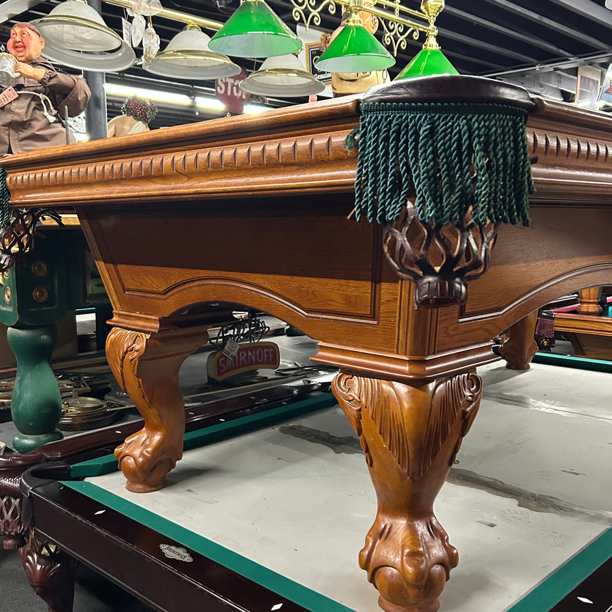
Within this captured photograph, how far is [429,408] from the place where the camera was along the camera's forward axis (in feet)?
2.52

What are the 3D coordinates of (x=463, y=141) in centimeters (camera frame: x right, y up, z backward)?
(16, 16, -61)

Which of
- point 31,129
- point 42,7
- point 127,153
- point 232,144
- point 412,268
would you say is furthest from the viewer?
point 42,7

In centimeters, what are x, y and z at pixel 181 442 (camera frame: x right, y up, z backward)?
(-27, -30, -134)

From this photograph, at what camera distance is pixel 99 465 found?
137cm

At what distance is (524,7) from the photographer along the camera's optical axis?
6091 mm

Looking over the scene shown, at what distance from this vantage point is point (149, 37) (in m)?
3.36

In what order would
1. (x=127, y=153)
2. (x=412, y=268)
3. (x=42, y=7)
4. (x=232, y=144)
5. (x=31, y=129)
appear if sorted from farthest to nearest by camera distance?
(x=42, y=7) → (x=31, y=129) → (x=127, y=153) → (x=232, y=144) → (x=412, y=268)

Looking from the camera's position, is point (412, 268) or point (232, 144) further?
point (232, 144)

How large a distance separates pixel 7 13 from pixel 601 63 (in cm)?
705

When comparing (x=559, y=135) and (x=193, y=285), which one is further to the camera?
(x=193, y=285)

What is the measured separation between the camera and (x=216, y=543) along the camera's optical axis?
1.03 m

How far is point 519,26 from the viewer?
22.4 ft

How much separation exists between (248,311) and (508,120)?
57.7 inches

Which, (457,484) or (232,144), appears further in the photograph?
(457,484)

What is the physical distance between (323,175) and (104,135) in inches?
179

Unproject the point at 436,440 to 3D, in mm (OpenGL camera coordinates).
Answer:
(165, -171, -783)

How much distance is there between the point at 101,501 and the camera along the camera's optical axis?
120 cm

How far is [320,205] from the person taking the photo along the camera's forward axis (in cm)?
85

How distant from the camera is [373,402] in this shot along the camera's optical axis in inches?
31.5

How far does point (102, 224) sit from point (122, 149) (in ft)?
0.99

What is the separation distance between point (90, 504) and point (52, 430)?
0.54 meters

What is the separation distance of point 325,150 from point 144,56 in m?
3.19
